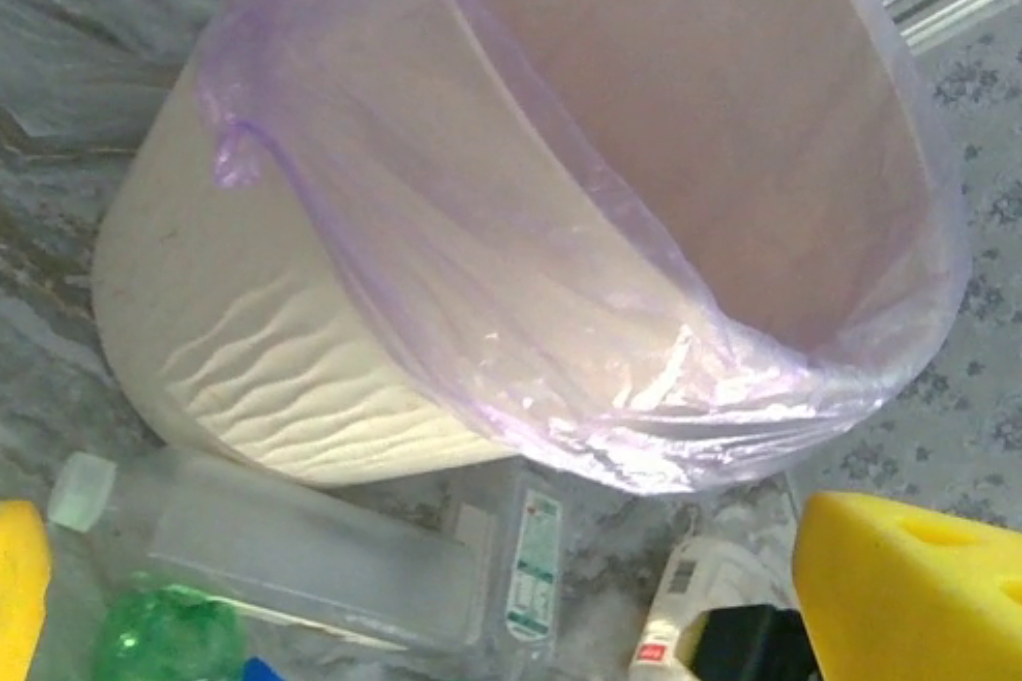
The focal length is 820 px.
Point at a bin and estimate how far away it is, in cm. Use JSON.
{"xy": [605, 112], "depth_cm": 42.0}
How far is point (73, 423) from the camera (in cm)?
38.2
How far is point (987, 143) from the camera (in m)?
0.68
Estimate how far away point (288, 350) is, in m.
0.29
